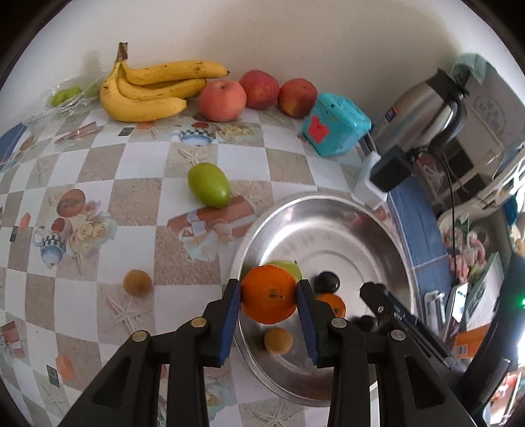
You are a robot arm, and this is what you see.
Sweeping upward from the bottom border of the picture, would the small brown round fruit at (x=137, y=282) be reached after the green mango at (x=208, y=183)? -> no
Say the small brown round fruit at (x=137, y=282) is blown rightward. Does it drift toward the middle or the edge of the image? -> the middle
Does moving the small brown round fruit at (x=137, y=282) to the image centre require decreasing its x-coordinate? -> no
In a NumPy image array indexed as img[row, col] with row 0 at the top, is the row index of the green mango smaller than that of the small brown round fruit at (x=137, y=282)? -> yes
